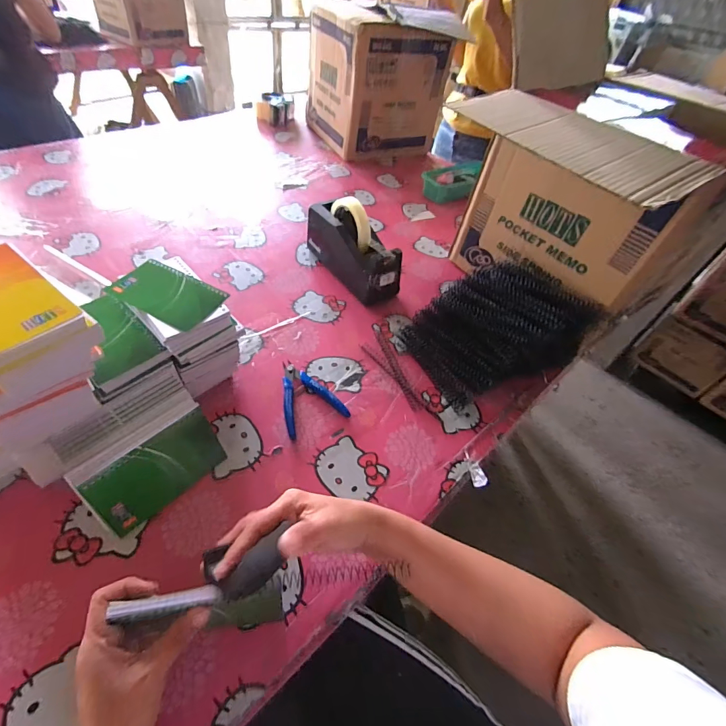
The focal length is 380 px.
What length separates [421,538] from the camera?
0.345 meters

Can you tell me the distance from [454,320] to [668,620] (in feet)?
4.903

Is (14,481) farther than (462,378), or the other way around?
(462,378)

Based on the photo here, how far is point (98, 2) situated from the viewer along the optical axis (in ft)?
4.744

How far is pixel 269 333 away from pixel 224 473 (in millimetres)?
230

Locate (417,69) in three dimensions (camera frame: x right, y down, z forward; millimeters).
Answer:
(131, -738, 955)

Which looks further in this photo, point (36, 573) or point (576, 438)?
point (576, 438)

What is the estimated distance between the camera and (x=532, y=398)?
1.916ft

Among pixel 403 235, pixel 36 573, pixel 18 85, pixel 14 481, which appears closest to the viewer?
pixel 36 573

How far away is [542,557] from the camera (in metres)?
1.508

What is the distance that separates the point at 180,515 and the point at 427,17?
1110 millimetres

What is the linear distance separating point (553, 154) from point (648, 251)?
0.649 ft

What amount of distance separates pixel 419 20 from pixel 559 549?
1.693m

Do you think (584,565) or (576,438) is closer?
(584,565)

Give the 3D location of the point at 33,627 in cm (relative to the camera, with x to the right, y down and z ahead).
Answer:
(-29.4, 23.5, 32.2)

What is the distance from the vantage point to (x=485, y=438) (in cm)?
52.8

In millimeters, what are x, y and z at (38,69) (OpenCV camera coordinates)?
(-1146, -1034, 1234)

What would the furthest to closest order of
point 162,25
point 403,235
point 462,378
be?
point 162,25
point 403,235
point 462,378

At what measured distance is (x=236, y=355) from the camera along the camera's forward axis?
491 mm

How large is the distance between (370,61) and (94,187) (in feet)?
2.286

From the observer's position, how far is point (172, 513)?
1.319 feet

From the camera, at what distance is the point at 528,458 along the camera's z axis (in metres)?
1.515

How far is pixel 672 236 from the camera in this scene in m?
0.507
